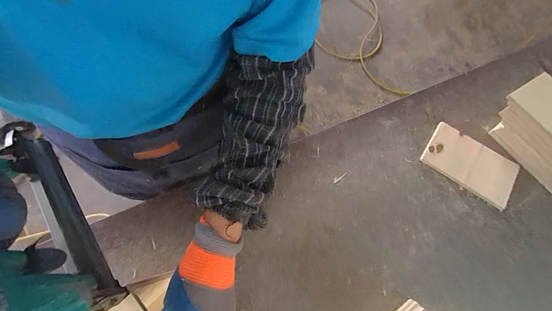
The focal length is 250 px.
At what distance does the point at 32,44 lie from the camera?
19.0cm

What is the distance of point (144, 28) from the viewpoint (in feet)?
0.683

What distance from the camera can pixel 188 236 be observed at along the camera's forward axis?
477 mm

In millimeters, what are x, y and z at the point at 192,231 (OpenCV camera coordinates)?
(-162, 148, 482)

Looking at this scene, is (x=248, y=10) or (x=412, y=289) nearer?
(x=248, y=10)

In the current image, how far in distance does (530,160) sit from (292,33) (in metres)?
0.625

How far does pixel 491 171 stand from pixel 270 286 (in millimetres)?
525

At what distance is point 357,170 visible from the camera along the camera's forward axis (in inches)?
21.11

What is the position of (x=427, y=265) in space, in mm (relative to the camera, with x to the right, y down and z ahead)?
(292, 212, 477)

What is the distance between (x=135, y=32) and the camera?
8.19 inches

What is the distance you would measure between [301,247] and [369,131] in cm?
30.2

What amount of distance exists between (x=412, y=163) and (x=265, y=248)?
0.366 m

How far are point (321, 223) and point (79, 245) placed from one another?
37.8 cm

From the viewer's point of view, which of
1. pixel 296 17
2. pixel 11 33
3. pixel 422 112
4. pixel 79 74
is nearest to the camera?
pixel 11 33

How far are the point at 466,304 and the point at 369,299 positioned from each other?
180 mm

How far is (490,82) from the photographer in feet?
1.975

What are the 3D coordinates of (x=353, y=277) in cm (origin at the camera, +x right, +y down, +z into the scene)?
(14.4, 22.8, 46.3)

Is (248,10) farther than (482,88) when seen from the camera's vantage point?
No

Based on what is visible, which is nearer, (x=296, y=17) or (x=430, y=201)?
(x=296, y=17)

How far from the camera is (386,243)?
48.5 cm

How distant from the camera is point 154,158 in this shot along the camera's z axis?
372mm

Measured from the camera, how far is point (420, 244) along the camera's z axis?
0.490 m

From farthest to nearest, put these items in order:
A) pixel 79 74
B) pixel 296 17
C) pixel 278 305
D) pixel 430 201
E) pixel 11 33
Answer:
pixel 430 201 → pixel 278 305 → pixel 296 17 → pixel 79 74 → pixel 11 33
